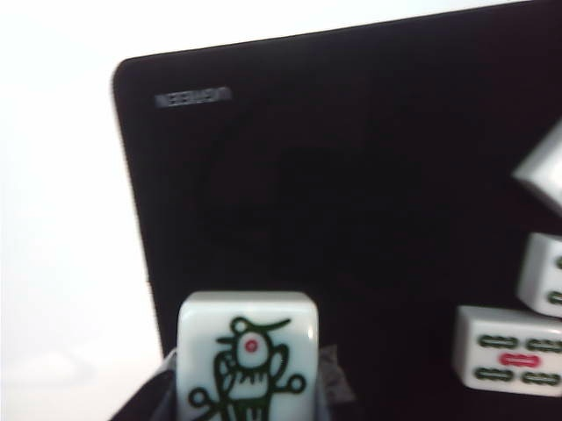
Q: is point (244, 380) more distant from the lens than point (355, 153)
Reply YES or NO.
A: NO.
Q: Between point (386, 15) and point (244, 380), how far is it?
A: 6.6 inches.
Q: What is the direct line distance between point (427, 183) and point (327, 161)?
A: 1.9 inches.
Q: What's the distance to point (386, 15) from the camera position?
A: 7.2 inches.
Q: Estimate how far from the lens point (157, 210) is.
A: 8.2 inches.
Q: Camera-to-point (427, 183) range?
A: 7.5 inches.
